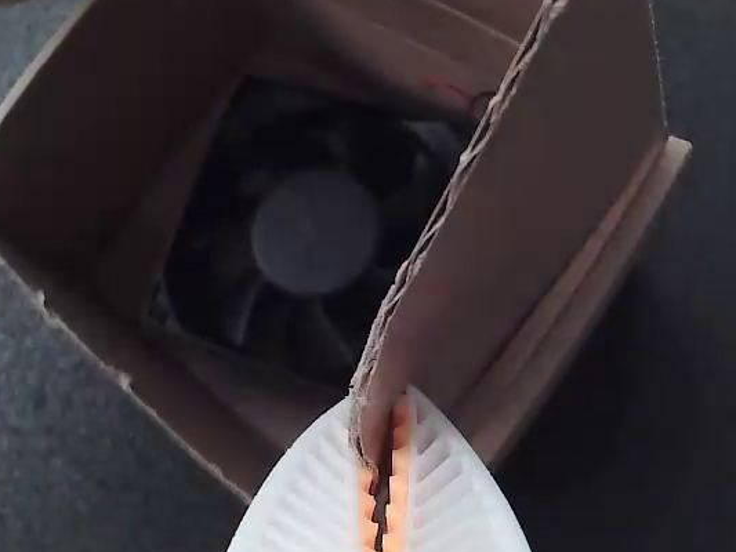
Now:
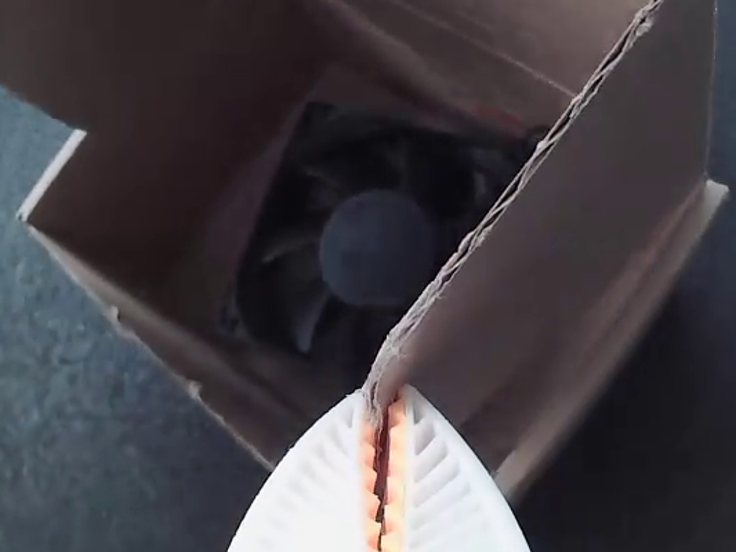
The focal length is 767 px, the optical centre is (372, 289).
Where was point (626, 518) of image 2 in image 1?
[584, 496]
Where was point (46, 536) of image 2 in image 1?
out of view
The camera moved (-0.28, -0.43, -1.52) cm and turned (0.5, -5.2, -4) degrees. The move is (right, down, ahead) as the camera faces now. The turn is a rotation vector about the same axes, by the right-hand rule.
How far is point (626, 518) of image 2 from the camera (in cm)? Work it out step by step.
In image 1: (584, 496)
Lens distortion: too large to triangulate
Depth ≈ 23.7 cm
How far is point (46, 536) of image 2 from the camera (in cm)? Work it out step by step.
In image 1: out of view, so can't triangulate
Depth ≈ 28.5 cm
